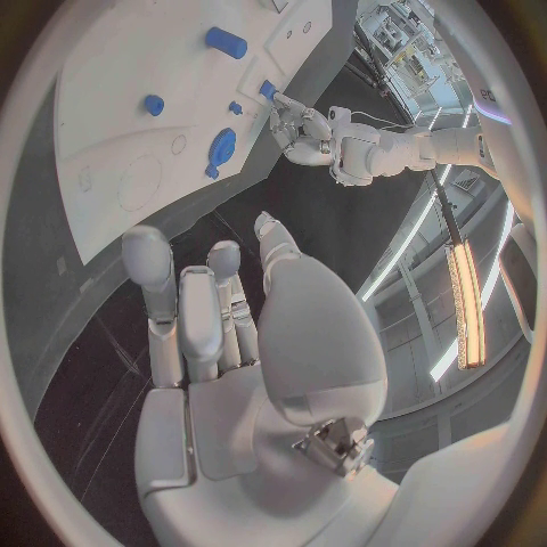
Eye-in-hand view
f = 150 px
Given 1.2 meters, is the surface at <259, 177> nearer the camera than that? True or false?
True
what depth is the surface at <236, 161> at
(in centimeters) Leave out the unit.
33.2
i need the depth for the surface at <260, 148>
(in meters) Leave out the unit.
0.406
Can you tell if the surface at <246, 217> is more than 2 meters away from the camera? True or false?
False
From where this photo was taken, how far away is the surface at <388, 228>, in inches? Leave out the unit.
39.6
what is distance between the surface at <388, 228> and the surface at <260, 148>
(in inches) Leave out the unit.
45.6
